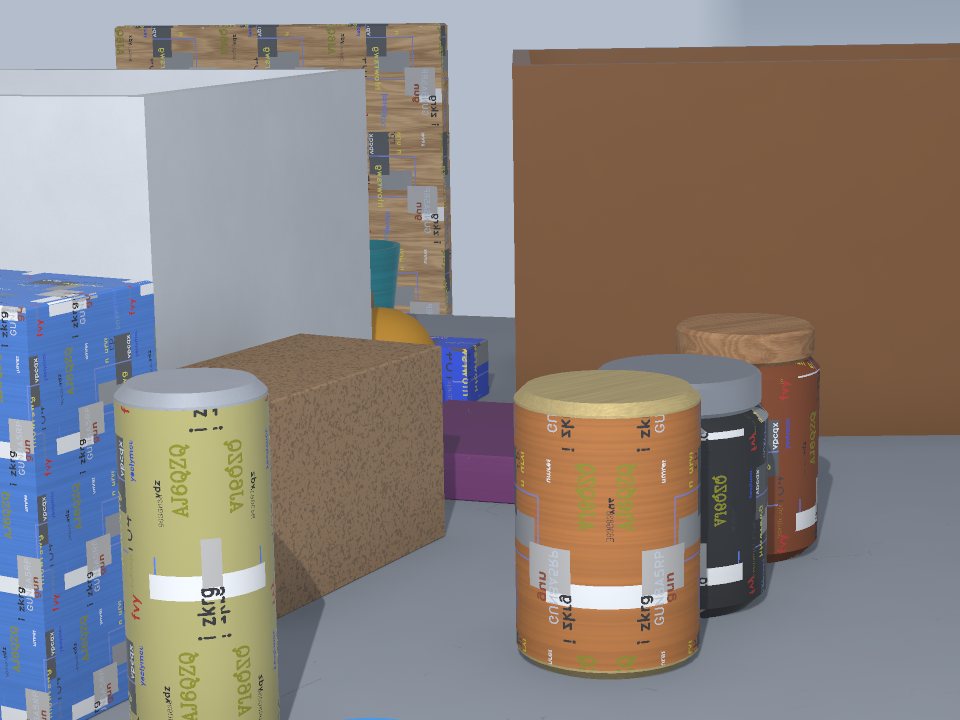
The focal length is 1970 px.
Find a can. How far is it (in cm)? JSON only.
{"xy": [607, 522], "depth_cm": 75.3}
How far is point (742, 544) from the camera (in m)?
0.836
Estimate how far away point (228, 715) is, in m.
0.681
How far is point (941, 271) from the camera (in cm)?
114.8
